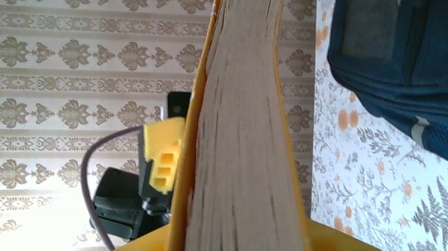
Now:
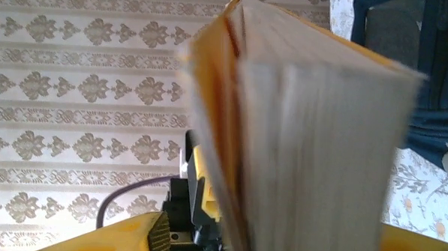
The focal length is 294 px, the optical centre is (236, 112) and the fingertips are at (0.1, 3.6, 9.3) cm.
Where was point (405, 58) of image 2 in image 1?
[383, 31]
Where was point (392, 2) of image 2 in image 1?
out of view
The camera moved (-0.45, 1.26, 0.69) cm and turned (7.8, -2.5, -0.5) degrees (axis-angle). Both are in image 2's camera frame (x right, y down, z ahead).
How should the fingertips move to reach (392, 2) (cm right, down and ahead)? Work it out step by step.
Same point in image 1: out of view, so can't triangulate
Depth by eye ≈ 26.7 cm
Right of the camera ≈ 14.4 cm
Down from the camera ≈ -10.1 cm
Offset = (right, down, depth) - fingertips = (14.4, -10.1, 26.7) - (0.1, 3.6, 9.3) = (14.3, -13.7, 17.4) cm
Between the fingers? no
